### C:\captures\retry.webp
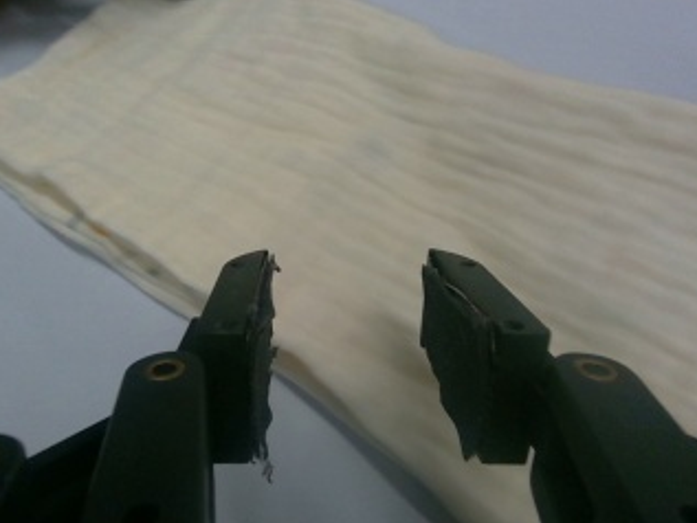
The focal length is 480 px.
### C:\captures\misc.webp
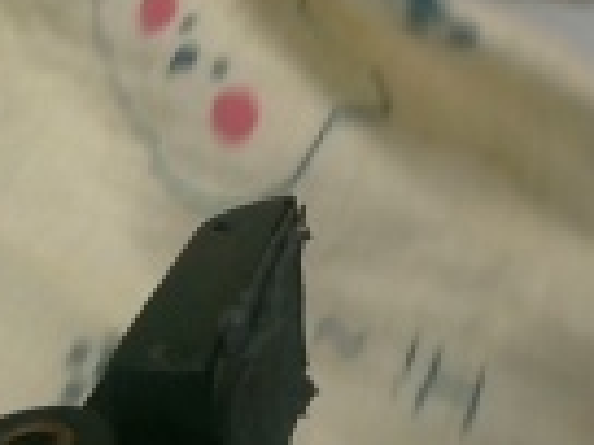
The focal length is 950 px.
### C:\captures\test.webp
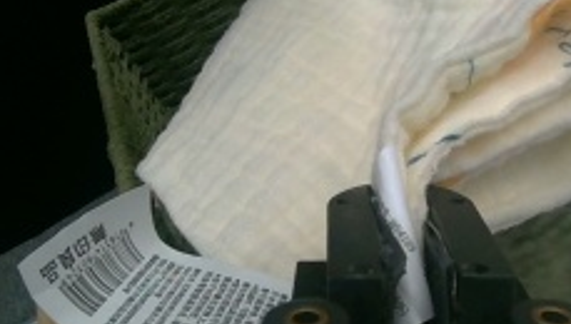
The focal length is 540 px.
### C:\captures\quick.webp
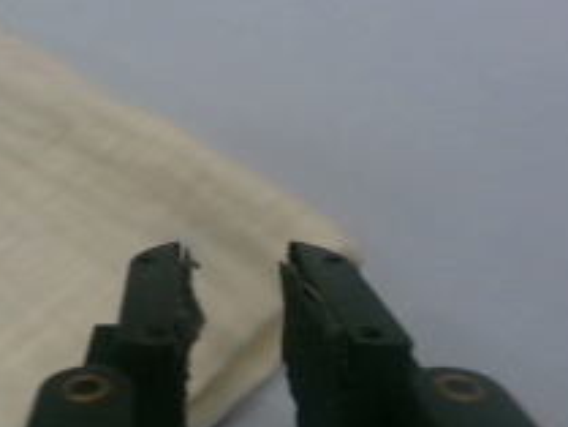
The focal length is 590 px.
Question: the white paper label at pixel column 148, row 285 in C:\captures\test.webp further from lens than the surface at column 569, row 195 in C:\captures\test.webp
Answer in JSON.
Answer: {"answer": true}

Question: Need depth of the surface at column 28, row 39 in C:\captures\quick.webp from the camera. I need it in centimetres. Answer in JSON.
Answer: {"answer_cm": 21.3}

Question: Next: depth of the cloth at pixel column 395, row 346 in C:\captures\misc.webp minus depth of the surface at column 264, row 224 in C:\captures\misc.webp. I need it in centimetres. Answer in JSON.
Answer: {"answer_cm": 4.6}

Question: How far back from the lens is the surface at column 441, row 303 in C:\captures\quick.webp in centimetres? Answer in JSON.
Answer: {"answer_cm": 15.6}

